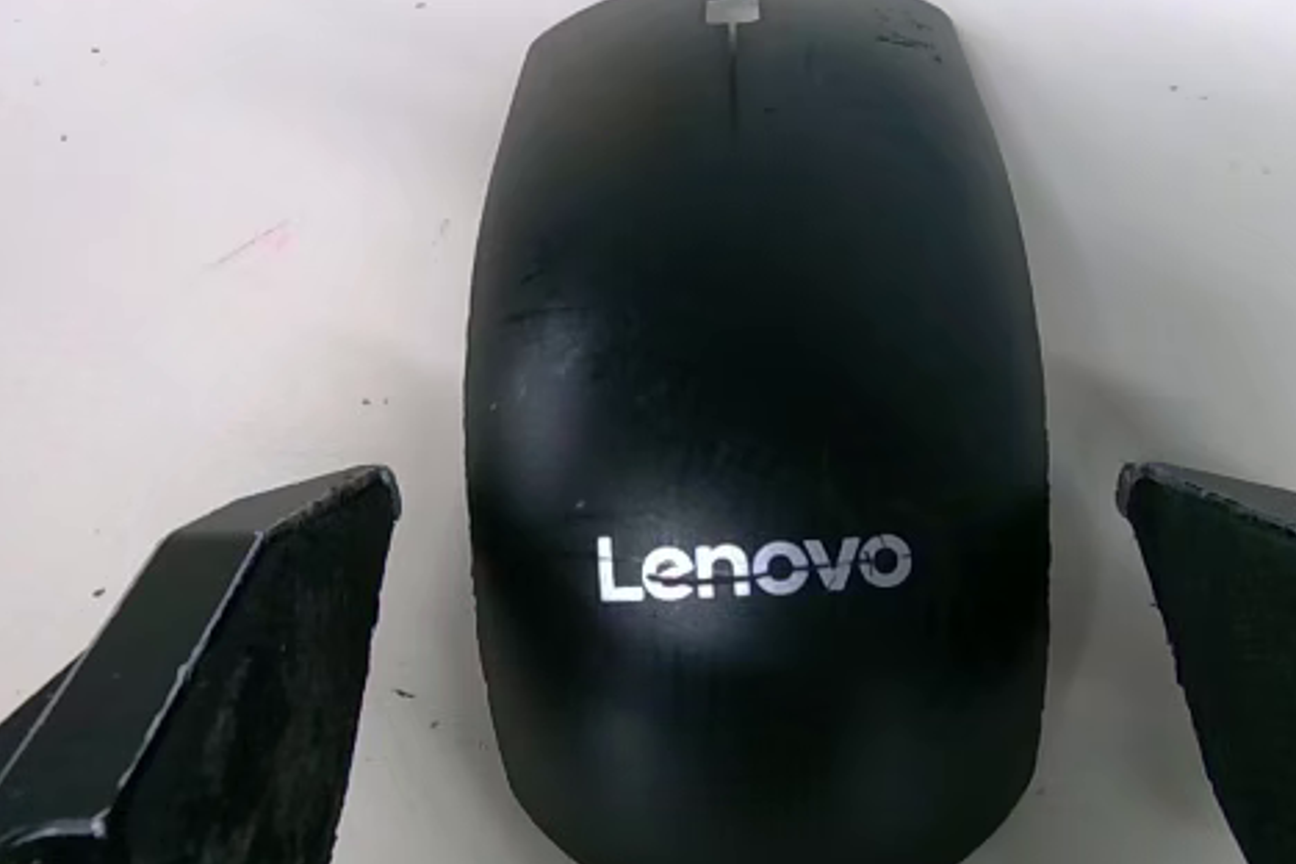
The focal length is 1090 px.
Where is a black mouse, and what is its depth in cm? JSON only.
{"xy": [754, 414], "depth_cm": 9.5}
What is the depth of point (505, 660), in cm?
10.1
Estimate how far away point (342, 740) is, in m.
0.087
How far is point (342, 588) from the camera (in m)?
0.091
